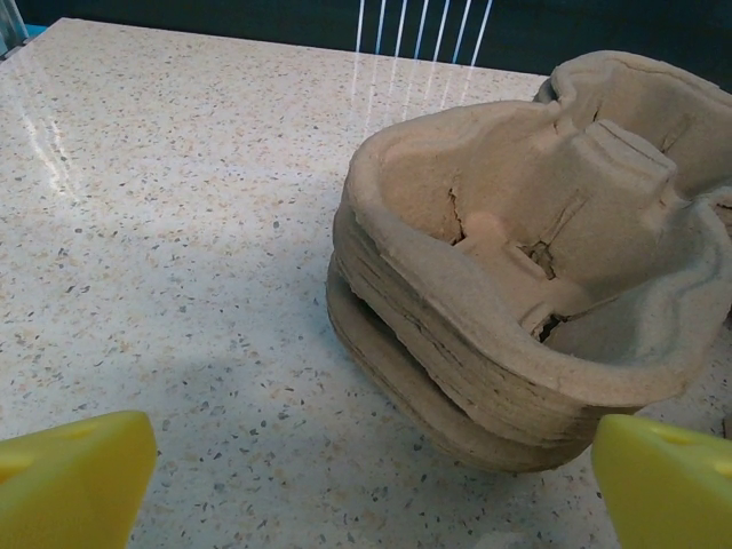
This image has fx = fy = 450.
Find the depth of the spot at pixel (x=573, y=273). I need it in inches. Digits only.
6.3

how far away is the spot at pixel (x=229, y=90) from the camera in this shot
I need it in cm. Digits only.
33.7

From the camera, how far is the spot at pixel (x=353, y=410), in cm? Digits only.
17.7

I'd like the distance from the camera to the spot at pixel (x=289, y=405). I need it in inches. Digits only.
6.9

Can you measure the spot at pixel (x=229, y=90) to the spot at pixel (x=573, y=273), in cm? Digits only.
28.8

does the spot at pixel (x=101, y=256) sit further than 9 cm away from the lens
Yes.

